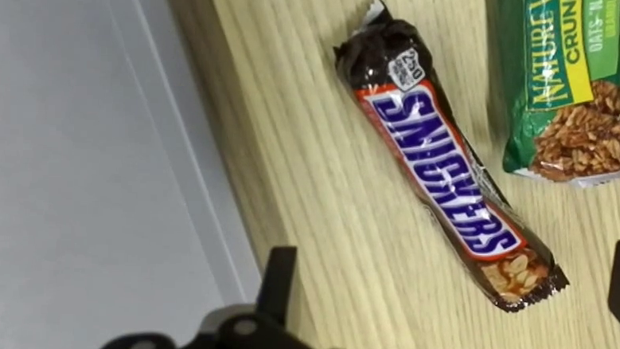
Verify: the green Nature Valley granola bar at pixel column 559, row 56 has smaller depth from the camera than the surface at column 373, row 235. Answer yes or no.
Yes
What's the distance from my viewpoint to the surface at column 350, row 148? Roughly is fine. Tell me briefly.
Approximately 22 centimeters.
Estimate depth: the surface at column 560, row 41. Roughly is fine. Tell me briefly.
Looks like 19 centimeters.
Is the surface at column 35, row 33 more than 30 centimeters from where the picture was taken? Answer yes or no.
No
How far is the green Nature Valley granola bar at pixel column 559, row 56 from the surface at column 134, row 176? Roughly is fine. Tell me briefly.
It comes to 16 centimeters.
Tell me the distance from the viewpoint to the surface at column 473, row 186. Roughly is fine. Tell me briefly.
Approximately 20 centimeters.
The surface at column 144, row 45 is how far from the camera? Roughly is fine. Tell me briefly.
About 19 centimeters.
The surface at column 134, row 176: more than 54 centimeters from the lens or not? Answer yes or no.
No
